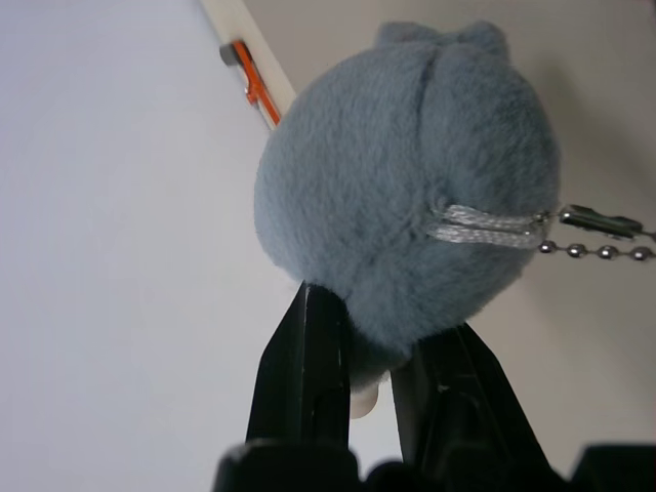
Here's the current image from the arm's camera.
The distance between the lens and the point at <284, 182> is 0.08m.
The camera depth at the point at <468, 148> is 0.06m.
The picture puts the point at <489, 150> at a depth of 0.06m.
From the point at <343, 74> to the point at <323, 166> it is 0.02m.
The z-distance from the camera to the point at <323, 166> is 0.07m.
